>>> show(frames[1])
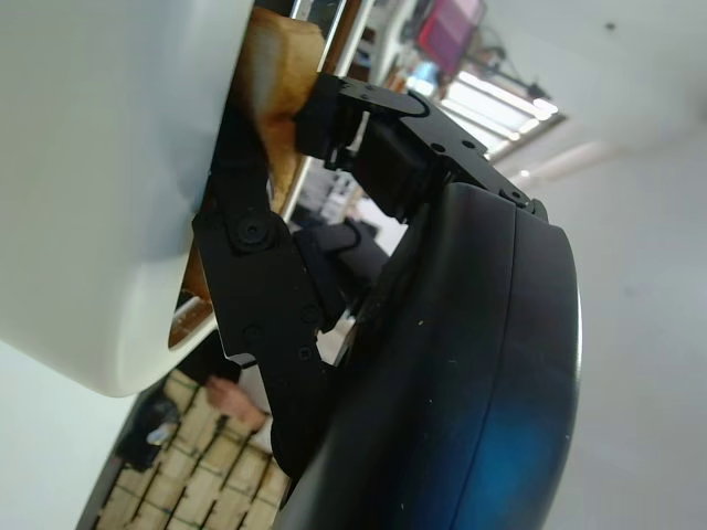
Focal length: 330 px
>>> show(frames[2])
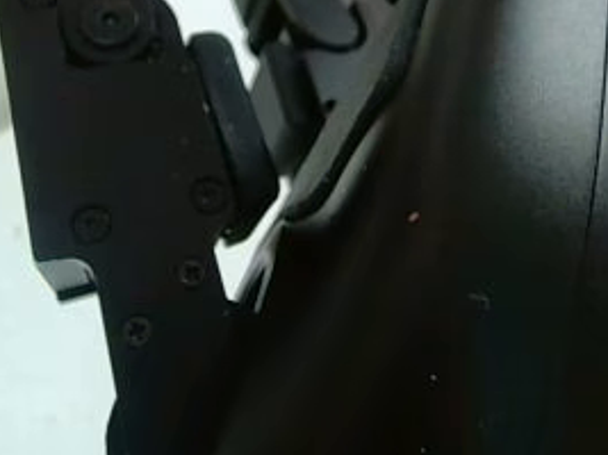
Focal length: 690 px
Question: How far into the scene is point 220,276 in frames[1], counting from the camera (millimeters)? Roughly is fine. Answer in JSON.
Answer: {"estimate_mm": 77}

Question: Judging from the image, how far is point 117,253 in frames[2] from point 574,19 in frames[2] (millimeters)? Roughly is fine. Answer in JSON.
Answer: {"estimate_mm": 53}

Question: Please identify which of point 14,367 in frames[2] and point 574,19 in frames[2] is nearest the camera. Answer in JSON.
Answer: {"estimate": "point 574,19 in frames[2]"}

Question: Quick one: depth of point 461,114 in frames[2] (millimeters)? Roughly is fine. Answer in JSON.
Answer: {"estimate_mm": 63}

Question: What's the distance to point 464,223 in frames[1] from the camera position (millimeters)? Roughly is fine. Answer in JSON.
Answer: {"estimate_mm": 70}

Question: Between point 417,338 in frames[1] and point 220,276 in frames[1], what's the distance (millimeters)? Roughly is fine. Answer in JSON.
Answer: {"estimate_mm": 47}

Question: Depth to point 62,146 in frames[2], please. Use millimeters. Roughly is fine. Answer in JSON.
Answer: {"estimate_mm": 73}

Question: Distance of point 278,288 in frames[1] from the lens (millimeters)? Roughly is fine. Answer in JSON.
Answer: {"estimate_mm": 77}

